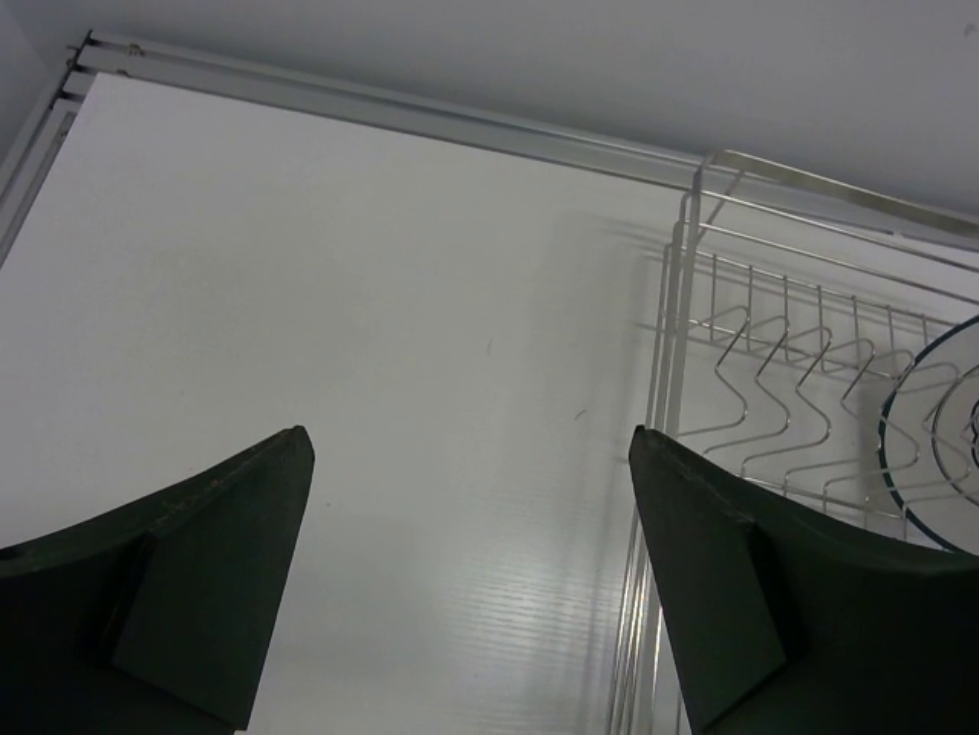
Could you estimate how far the rack at column 765, row 352 is from the fingertips of the gripper?
(A) 39.2 cm
(B) 19.1 cm
A
In the left-right direction, how far is the dark-rimmed plate at column 936, row 444 from the fingers?
(A) left: 32.2 cm
(B) right: 32.2 cm
B
What's the approach-axis offset to the raised metal rail at column 383, row 106 from the fingertips?
(A) 41.7 cm
(B) 19.4 cm
A
Left/right offset of the raised metal rail at column 383, row 106 with respect to the end effector?
(A) left: 8.5 cm
(B) right: 8.5 cm
A
